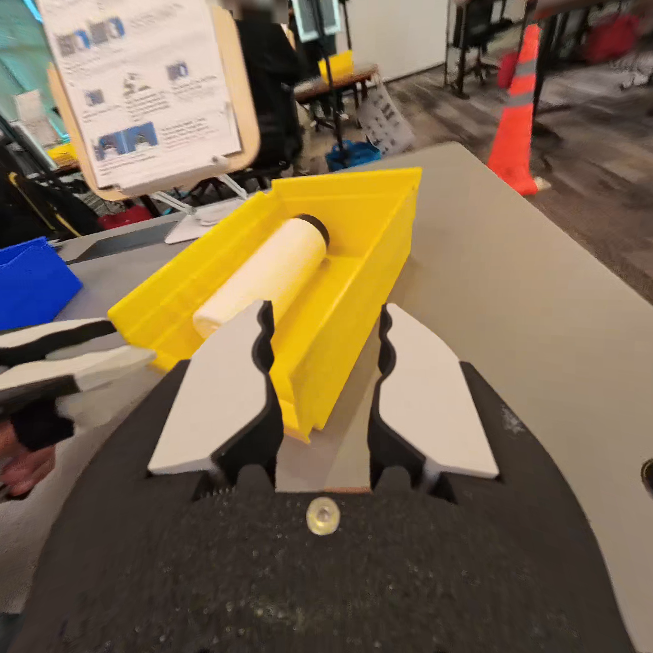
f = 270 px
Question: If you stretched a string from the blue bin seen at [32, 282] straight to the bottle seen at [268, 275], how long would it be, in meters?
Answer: It comes to 0.465 meters.

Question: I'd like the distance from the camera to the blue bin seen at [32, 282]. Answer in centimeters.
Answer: 46.2 centimeters, roughly.

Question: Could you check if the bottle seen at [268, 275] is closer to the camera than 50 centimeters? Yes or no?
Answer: Yes.

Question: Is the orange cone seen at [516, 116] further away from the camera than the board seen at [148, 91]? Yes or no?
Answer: Yes.

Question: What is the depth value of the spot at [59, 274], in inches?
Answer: Approximately 20.1 inches.

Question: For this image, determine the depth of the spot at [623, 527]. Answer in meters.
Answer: Close to 0.152 meters.

